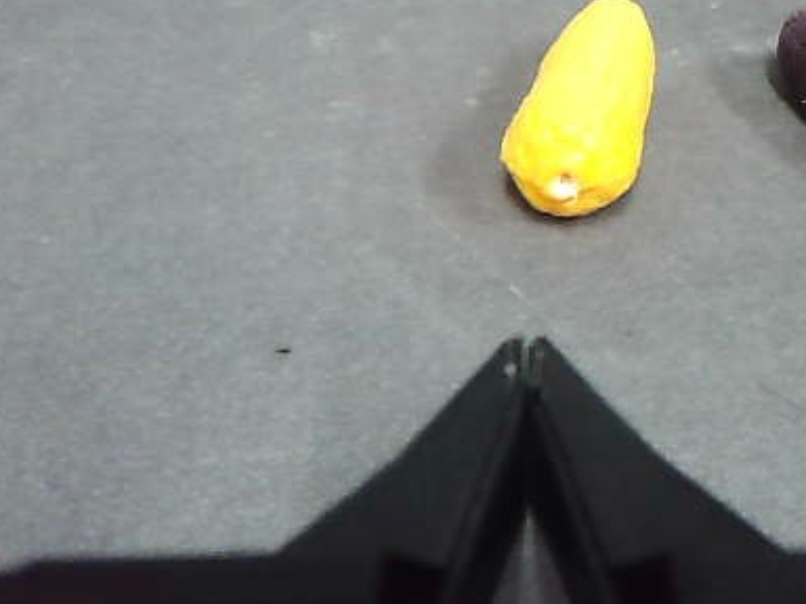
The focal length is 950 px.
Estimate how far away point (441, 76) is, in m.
0.392
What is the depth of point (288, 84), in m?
0.382
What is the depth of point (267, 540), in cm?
22.1
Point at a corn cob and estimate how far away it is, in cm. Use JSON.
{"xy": [584, 108], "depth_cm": 30.7}
